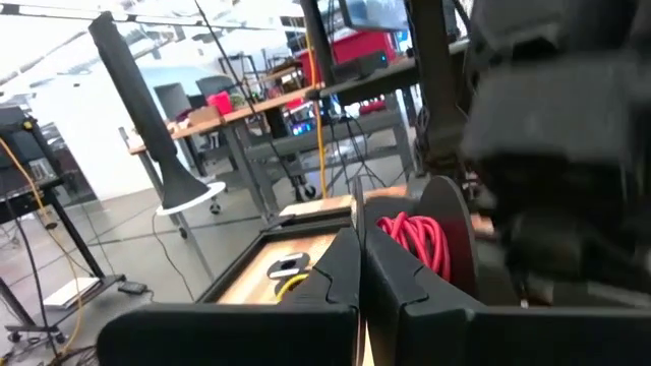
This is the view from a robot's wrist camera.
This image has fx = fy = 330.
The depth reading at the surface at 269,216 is 2.71 m.
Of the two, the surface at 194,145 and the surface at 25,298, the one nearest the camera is the surface at 25,298.
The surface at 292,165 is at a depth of 2.76 m.
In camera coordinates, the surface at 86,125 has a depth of 4.85 m.
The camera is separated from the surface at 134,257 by 3.07 m.
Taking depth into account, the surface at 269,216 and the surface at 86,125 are 3.94 m apart.
